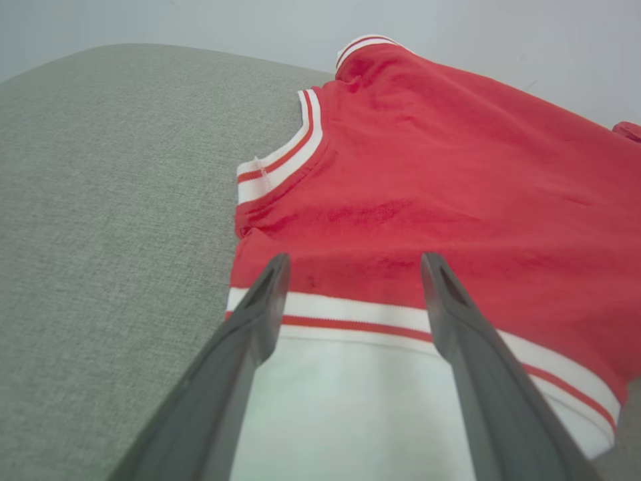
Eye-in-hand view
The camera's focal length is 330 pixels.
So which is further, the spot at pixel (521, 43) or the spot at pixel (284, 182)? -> The spot at pixel (521, 43)
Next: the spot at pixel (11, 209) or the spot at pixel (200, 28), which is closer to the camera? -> The spot at pixel (11, 209)
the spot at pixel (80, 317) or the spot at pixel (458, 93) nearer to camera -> The spot at pixel (80, 317)
